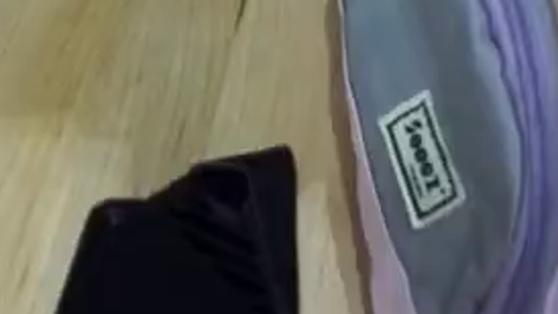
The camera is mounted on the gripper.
> Measure the small white sewn label for me, longest side.
I'd guess 3.8cm.
> Where along the depth axis is the small white sewn label, counting from the camera?
Looks like 22.8cm.
> Let me know the depth of the purple zipper.
20.7cm, roughly.
